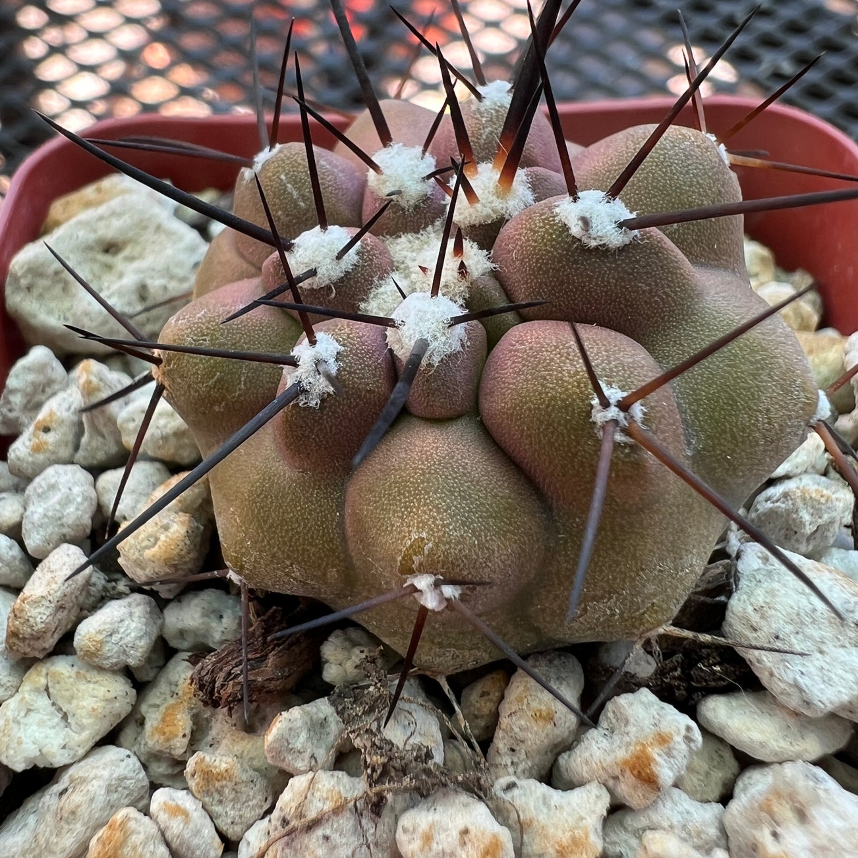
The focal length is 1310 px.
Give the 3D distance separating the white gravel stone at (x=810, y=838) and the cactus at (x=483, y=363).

4.3 cm

